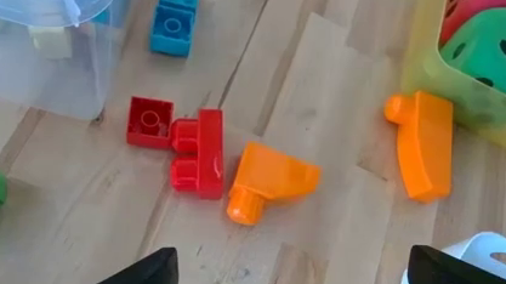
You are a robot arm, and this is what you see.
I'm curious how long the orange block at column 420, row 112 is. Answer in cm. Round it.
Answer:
10 cm
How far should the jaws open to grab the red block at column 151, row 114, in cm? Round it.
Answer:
3 cm
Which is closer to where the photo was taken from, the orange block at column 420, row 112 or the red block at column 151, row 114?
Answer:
the red block
